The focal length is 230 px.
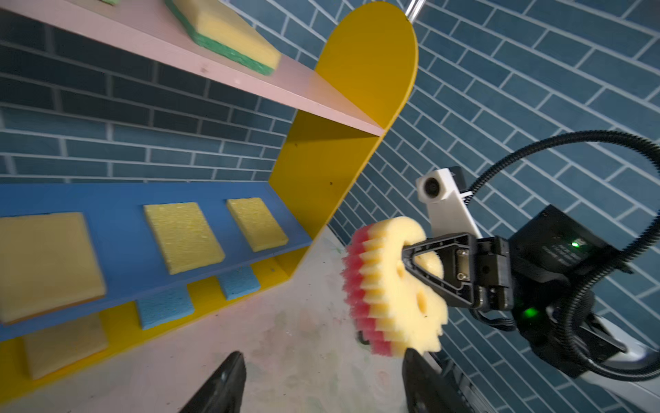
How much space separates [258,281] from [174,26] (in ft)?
1.442

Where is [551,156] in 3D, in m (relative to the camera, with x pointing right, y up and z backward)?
(0.517, 0.146, -0.518)

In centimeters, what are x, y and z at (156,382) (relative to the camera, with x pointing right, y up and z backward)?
(-25.0, -22.1, -35.0)

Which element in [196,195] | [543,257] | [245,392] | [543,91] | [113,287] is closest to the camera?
[543,257]

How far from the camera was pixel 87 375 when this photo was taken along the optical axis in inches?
12.59

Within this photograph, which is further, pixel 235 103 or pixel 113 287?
pixel 235 103

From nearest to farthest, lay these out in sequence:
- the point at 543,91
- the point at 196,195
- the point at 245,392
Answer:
the point at 245,392
the point at 196,195
the point at 543,91

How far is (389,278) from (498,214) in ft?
1.982

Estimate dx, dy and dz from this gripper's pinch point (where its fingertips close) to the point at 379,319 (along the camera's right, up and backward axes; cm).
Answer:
(4.0, -0.8, -6.1)

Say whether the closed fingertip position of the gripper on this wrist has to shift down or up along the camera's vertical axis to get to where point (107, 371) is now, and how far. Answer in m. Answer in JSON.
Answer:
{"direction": "down", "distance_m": 0.144}

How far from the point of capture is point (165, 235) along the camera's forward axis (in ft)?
1.112

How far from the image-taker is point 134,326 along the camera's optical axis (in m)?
0.374

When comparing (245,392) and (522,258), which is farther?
(245,392)

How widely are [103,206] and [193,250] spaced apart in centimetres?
14.0

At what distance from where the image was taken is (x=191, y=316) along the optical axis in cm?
42.5

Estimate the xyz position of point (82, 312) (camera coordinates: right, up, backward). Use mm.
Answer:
(-259, -87, -250)

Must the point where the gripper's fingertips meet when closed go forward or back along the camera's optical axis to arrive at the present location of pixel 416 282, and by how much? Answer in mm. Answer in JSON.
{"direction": "forward", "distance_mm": 95}

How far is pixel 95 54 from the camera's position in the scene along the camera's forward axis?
0.358m

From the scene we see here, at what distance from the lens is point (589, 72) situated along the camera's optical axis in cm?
47.3

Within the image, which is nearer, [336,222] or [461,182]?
[461,182]

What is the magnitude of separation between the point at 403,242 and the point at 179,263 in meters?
0.299

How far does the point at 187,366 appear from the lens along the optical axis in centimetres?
38.3

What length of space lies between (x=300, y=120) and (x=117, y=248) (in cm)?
38.0

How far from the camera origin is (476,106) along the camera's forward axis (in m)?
0.599

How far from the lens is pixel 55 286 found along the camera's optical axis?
0.236 metres

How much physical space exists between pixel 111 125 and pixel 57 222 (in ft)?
0.785

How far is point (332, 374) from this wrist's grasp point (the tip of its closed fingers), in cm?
47.2
